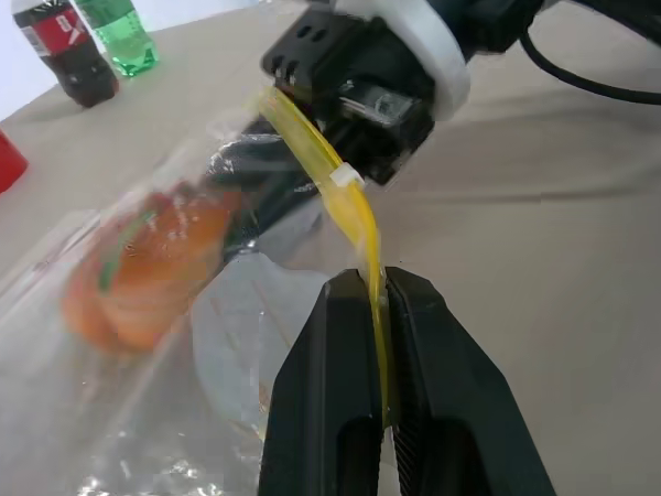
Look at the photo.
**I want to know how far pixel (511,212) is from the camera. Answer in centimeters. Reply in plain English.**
Pixel (511,212) is at a depth of 17.9 cm.

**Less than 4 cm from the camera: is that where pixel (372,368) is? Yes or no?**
No

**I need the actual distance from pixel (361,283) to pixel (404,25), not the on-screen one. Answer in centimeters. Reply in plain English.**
As the crow flies, pixel (361,283) to pixel (404,25) is 8.8 cm.

